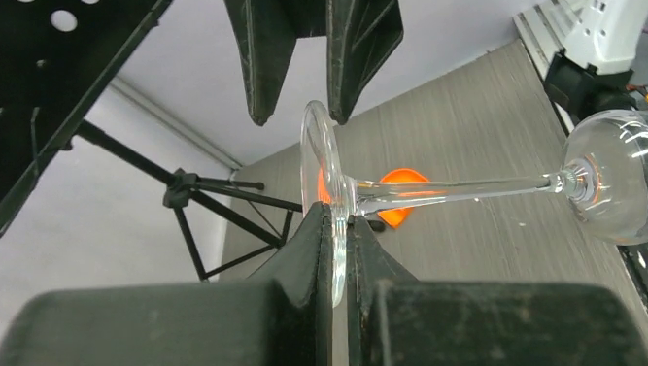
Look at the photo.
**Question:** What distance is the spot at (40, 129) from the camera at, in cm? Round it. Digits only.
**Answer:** 47

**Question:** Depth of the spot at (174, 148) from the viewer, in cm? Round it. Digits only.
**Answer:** 96

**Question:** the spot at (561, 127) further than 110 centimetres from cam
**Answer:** no

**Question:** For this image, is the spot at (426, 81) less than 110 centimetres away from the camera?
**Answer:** yes

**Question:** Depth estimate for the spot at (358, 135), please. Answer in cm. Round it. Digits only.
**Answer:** 86

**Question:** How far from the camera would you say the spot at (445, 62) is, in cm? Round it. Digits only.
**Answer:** 83

